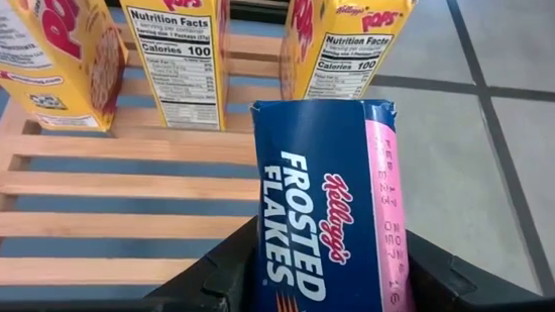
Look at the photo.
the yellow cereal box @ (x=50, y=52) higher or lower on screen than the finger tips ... Higher.
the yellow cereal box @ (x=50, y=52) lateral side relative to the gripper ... Left.
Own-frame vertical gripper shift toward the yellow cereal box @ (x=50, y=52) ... Up.
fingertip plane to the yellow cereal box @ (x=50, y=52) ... 7.4 centimeters.
